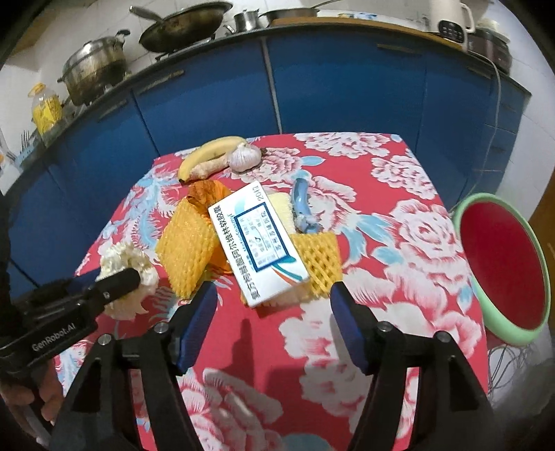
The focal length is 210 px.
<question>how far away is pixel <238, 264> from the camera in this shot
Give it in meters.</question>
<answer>Roughly 0.157 meters</answer>
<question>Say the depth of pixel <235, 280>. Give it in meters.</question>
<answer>Roughly 0.200 meters</answer>
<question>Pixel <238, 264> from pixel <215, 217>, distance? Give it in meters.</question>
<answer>Roughly 0.044 meters</answer>
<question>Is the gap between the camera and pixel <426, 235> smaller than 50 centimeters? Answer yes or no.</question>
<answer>Yes</answer>
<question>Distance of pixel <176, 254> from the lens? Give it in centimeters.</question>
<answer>Roughly 19.8 centimeters</answer>
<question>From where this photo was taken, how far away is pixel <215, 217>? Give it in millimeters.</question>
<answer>Roughly 170 millimeters</answer>
